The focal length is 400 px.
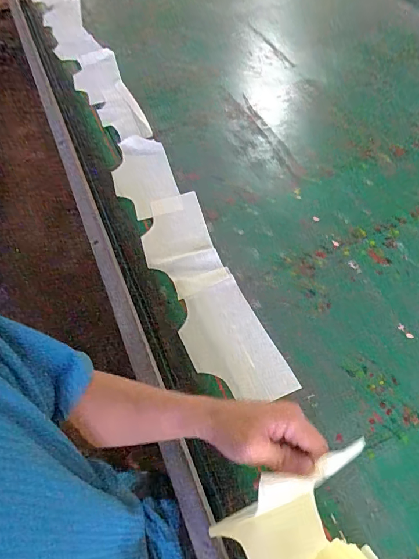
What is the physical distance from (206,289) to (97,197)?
368 millimetres

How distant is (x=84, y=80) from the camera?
1334mm

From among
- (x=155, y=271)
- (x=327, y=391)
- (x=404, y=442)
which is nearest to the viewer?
(x=404, y=442)

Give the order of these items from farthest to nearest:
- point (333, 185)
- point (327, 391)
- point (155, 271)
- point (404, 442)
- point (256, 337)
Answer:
point (333, 185) → point (155, 271) → point (256, 337) → point (327, 391) → point (404, 442)

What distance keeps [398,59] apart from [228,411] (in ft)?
4.21

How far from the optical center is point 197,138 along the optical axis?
1.07 meters

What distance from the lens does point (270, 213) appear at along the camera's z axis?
84.8 centimetres

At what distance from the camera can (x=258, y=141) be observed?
1.03 meters

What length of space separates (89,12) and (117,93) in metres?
0.64

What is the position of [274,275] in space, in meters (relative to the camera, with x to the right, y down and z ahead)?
(0.125, -0.006, 0.760)

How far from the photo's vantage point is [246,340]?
2.262 feet

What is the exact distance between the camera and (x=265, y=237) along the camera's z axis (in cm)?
81.6

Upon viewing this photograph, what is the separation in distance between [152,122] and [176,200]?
0.991 feet

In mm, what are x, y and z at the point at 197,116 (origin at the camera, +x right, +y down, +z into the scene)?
(-26, -398, 1059)

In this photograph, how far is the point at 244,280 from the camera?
0.75 meters

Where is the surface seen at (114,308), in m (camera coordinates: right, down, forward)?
(-0.185, 0.060, 0.791)

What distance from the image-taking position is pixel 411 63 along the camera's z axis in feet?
3.84

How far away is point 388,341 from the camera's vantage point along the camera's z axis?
64.4cm

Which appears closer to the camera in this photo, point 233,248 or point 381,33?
point 233,248

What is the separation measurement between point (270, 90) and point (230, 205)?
1.569 ft

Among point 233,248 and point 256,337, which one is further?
point 233,248

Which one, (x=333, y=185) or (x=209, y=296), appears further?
(x=333, y=185)

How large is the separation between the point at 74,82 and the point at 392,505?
1423 millimetres
